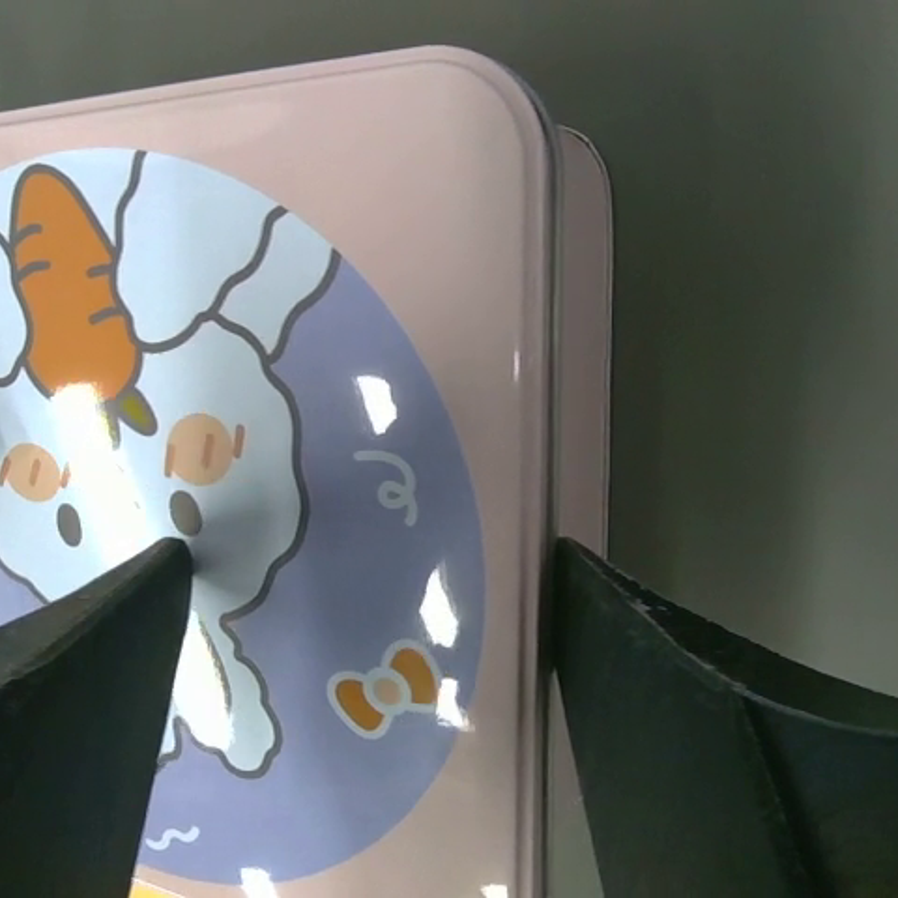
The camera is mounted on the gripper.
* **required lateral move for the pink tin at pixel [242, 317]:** left
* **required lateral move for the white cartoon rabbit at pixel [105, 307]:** left
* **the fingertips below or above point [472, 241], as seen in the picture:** below
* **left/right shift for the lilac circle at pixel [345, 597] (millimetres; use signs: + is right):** -3
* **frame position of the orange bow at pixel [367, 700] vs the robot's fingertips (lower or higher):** lower
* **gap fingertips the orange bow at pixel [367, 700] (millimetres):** 30
